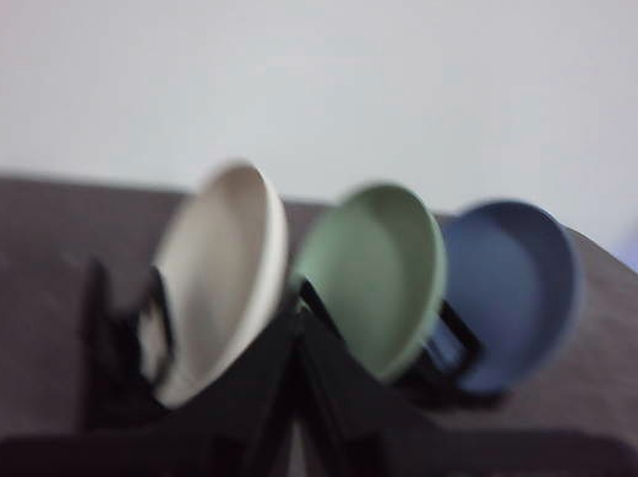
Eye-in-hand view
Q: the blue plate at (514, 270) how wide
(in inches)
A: 5.4
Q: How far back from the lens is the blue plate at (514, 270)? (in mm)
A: 571
